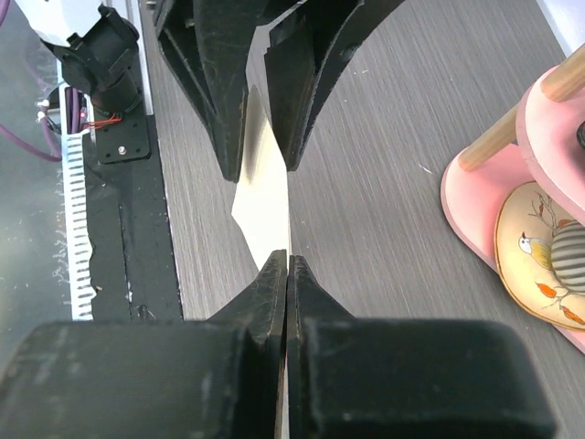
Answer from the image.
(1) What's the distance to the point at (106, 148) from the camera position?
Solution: 489 mm
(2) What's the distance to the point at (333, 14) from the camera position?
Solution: 137 mm
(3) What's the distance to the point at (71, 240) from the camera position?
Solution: 453 mm
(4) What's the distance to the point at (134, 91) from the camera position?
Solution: 493 mm
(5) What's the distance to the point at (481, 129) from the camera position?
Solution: 560 mm
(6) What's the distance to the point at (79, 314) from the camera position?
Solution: 428 mm
